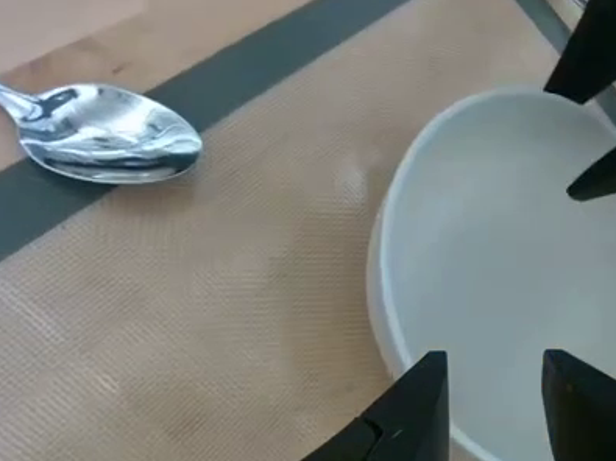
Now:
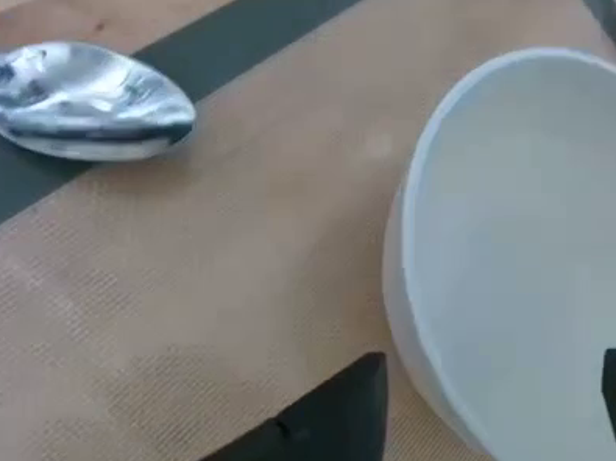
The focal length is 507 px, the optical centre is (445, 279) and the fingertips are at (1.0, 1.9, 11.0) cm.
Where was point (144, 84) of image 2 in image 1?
[162, 122]
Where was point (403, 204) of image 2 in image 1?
[382, 225]
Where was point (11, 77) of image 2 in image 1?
[46, 115]
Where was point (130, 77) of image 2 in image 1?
[150, 115]
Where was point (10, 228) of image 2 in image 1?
[45, 241]
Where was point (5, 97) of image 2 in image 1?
[41, 132]
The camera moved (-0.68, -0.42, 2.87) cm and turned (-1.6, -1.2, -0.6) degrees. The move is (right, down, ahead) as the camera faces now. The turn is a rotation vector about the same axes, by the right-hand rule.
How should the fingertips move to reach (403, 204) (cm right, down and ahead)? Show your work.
In image 1: (382, 225)
Lens distortion: small, but the parallax is too slight for a reliable depth
Depth by eye: about 13.4 cm
Right of the camera = (x - centre x) * depth / focal length = (403 - 445) * 13.4 / 507 = -1.1 cm
Down from the camera = (y - centre y) * depth / focal length = (204 - 279) * 13.4 / 507 = -2.0 cm
Offset = (right, down, depth) - fingertips = (-1.1, -2.0, 13.4) - (1.0, 1.9, 11.0) = (-2.1, -3.9, 2.4) cm
If I closed now, would that point be between the fingertips? no
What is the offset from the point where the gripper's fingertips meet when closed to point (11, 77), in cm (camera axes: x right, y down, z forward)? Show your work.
In image 1: (46, 115)
Lens distortion: small
Without the rotation = (46, 115) rotated by (1.6, 1.2, 0.6) degrees = (61, 98)
Shift in x = 61 - 11 = 50 px
Pixels from centre = 61 - 445 = -384 px
Depth = (focal length * move right - pixels from centre * move ahead) / shift = (507 * (-0.68) - (-384) * 2.87) / 50 = (-344.76 - (-1102.08)) / 50 = 757.32 / 50 = 15.1 cm
Right of the camera: about -13.1 cm
Down from the camera: about -6.1 cm
Offset = (right, down, depth) - fingertips = (-13.1, -6.1, 15.1) - (1.0, 1.9, 11.0) = (-14.1, -8.0, 4.1) cm
If I closed now, would that point be between the fingertips? no
